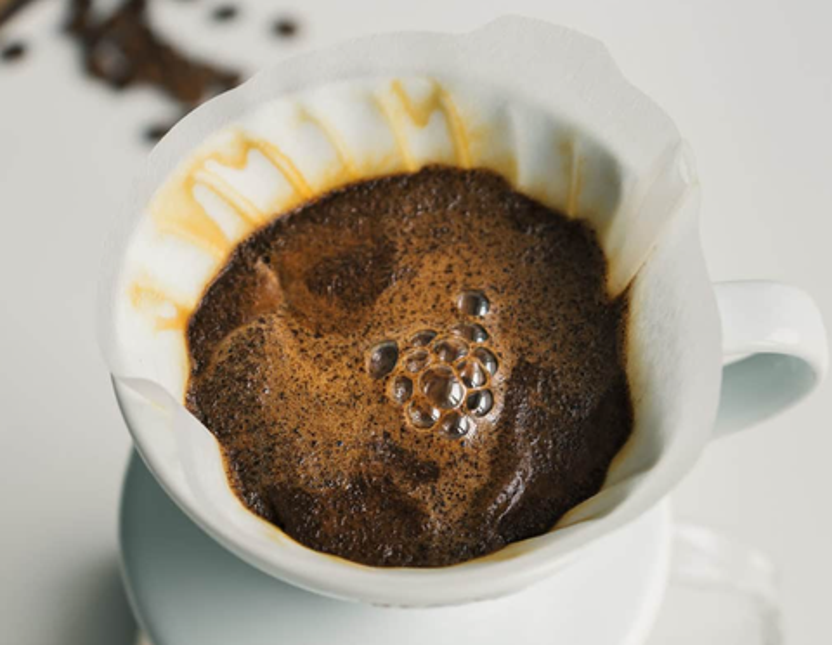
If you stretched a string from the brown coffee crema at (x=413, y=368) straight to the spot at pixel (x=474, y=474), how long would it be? Approximately 2.5 centimeters
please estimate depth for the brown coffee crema Approximately 35.3 centimeters
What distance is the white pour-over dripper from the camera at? Approximately 36.1 centimeters
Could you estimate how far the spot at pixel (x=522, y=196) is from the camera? Approximately 37.1 centimeters
